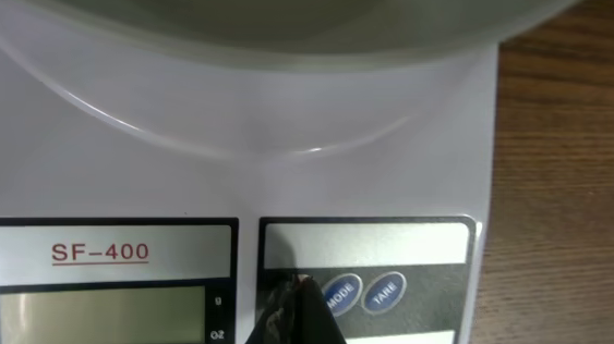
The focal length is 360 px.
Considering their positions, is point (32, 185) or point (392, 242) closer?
point (32, 185)

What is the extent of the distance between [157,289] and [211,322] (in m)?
0.02

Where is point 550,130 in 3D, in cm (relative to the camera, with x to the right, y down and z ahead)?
(10.0, -1.7, 14.5)

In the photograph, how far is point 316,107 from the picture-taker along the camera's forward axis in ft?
0.31

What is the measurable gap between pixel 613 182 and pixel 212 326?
173 mm

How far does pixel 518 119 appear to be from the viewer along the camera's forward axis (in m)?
0.14

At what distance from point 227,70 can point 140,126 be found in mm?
26

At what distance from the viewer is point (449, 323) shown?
0.381ft

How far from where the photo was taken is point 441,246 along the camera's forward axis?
0.11 meters

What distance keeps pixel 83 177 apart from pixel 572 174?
6.98 inches

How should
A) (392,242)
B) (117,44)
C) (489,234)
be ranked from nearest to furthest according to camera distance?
(117,44) → (392,242) → (489,234)

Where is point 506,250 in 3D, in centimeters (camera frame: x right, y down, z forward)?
(8.0, 3.2, 14.1)

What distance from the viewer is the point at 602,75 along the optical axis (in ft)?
0.49

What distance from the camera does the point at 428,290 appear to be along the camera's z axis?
11.2 cm

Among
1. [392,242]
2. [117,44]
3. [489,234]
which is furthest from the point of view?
[489,234]

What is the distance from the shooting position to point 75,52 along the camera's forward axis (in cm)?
8.1

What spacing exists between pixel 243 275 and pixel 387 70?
7.0 cm

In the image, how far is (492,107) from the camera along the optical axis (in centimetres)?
11.2

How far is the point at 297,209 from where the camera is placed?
9.9 cm

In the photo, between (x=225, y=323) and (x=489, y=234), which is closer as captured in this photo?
(x=225, y=323)

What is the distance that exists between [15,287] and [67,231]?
0.02 metres

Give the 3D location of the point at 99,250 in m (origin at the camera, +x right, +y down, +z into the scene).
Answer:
(-0.053, 0.020, 0.089)
